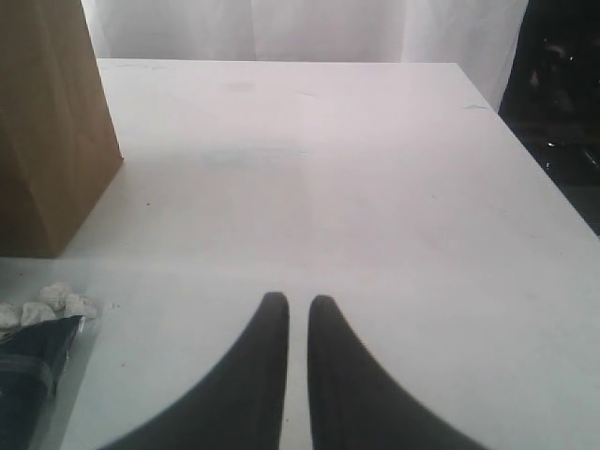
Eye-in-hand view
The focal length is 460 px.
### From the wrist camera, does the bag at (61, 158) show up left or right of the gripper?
Left

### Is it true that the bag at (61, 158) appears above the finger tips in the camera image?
Yes

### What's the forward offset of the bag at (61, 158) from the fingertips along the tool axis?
24.8 cm

